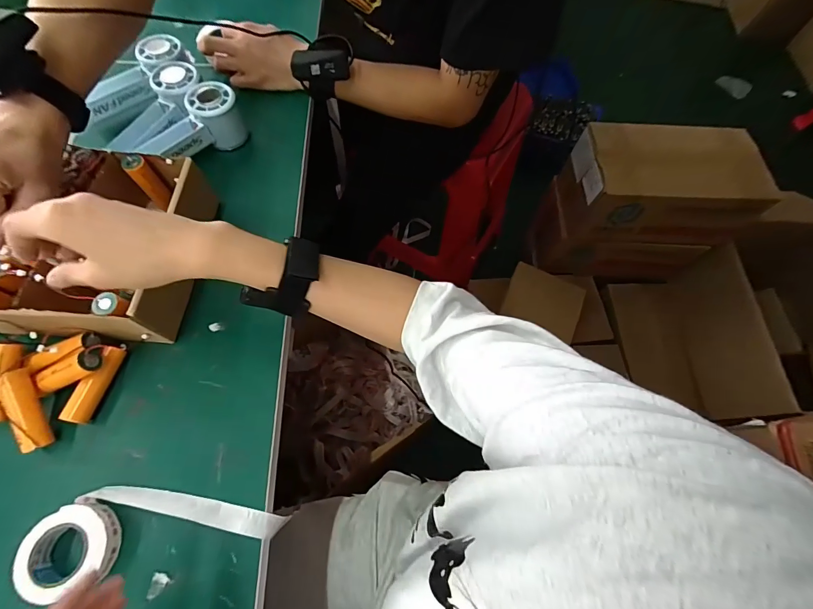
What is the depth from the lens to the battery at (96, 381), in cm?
34.9
